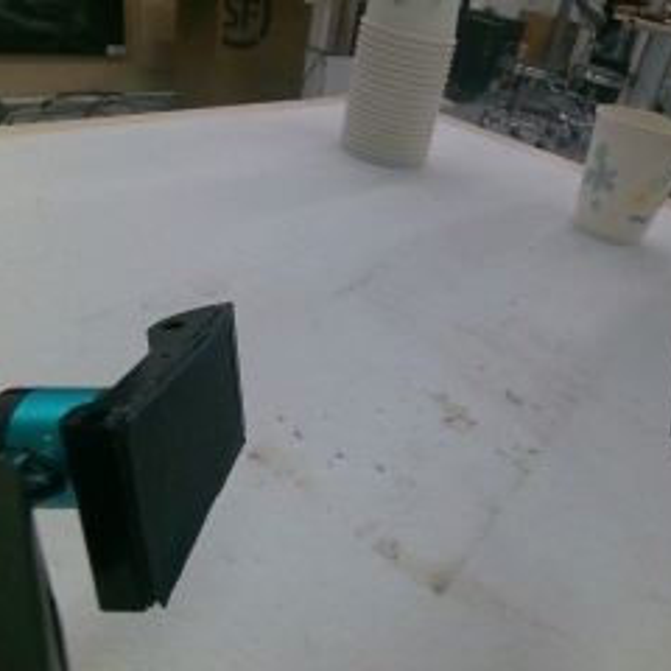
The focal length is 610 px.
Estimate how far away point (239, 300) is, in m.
0.268
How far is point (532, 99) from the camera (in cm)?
359.8
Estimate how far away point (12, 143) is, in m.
0.356
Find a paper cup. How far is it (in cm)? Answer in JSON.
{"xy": [641, 149], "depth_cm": 39.1}
